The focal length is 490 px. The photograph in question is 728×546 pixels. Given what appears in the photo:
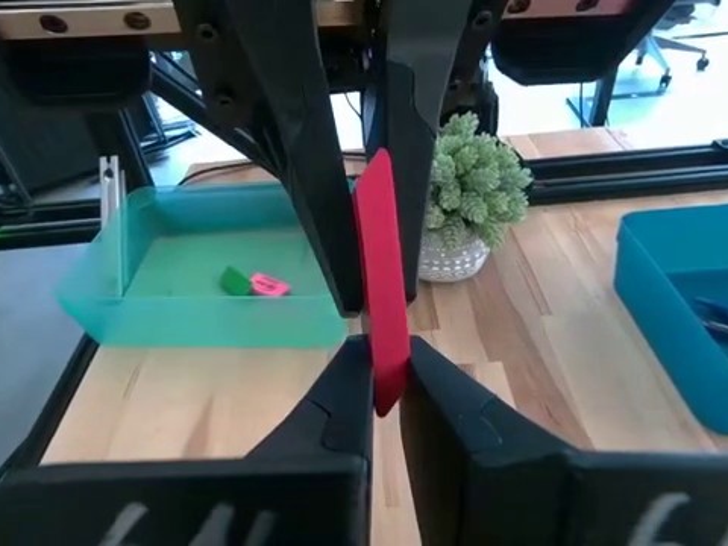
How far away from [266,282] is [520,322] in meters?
0.24

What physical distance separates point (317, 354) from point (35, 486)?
0.39m

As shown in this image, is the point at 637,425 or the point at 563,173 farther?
the point at 563,173

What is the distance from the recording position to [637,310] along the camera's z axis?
41.8 centimetres

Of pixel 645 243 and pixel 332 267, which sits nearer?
pixel 332 267

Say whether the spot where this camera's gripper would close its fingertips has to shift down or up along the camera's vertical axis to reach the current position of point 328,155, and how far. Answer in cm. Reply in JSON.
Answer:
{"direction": "up", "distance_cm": 4.5}

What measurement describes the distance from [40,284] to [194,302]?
200.5cm

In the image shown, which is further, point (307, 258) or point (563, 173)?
point (563, 173)

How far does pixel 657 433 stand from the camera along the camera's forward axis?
13.48 inches

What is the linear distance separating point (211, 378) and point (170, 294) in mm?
128

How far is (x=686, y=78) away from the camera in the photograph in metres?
2.77

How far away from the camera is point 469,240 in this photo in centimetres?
43.1

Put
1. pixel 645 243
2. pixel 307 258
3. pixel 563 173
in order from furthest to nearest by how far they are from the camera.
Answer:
pixel 563 173
pixel 307 258
pixel 645 243

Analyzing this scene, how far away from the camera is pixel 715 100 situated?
2521 mm

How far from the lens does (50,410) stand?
390mm

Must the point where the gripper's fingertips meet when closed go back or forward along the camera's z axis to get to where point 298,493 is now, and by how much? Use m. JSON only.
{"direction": "back", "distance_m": 0.075}

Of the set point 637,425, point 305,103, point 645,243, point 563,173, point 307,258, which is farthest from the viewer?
point 563,173

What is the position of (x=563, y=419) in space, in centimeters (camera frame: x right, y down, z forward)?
(14.3, 10.5, 35.7)

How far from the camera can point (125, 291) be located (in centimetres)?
50.1

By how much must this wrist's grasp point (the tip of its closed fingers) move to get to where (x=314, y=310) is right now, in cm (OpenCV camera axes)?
(-4.6, 1.1, 28.5)

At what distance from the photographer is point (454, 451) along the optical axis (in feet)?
0.21

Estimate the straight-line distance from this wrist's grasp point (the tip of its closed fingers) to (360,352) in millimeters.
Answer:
16

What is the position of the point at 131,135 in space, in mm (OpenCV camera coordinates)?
(-249, -147, 514)

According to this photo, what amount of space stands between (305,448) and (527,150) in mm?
672

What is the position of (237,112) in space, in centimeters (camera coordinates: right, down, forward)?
(-3.4, -4.2, 12.9)

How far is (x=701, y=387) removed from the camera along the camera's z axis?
33.9cm

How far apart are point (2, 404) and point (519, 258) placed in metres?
1.71
